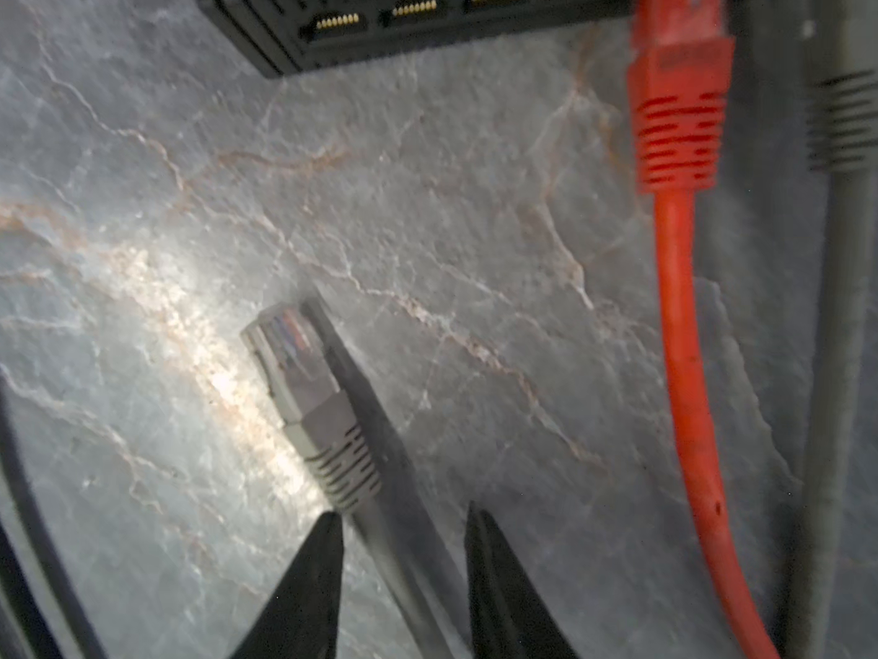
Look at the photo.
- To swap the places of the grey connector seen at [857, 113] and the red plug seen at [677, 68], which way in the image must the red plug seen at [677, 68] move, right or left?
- right
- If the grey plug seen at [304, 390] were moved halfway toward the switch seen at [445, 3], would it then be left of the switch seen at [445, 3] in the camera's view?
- yes
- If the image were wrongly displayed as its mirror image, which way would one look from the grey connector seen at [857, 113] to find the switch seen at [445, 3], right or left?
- right
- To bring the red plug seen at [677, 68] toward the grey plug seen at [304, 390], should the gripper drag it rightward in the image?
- no
